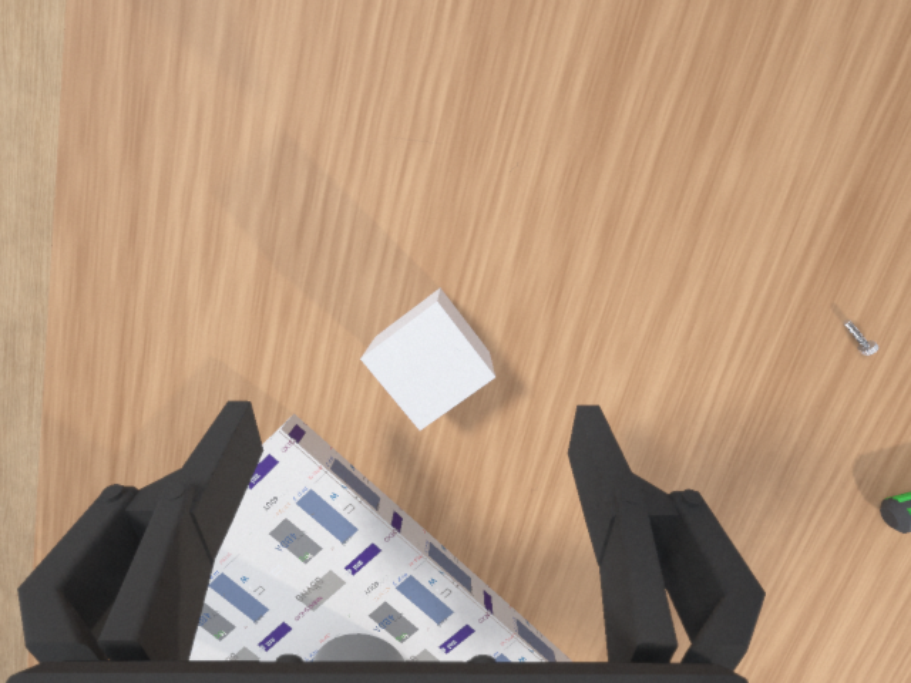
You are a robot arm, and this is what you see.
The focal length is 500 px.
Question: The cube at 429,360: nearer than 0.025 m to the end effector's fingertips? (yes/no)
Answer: No

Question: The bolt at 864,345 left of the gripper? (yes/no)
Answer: No

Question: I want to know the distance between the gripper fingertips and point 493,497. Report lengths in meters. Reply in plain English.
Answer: The fingertips are 0.107 m from point 493,497.

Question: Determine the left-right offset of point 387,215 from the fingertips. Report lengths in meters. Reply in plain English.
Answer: Looks like 0.016 m left.

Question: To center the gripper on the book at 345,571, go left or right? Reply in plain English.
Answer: I'd say left.

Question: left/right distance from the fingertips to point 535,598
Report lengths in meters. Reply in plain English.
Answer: 0.056 m right.

